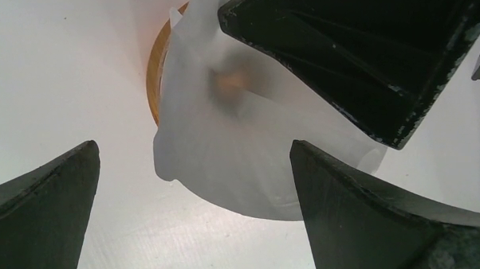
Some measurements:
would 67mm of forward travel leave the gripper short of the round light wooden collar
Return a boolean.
True
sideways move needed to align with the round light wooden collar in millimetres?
Left by 37mm
